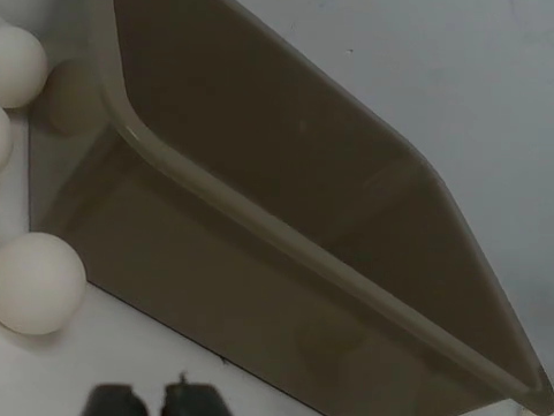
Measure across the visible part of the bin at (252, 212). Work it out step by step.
Real span ≈ 28.6 cm
Opposite edges: (46, 47), (489, 402)
Span in pixels = √((489 - 46)² + (402 - 47)²) = 568 px
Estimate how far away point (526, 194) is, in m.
0.723
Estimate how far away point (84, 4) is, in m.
0.450
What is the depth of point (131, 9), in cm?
58.9
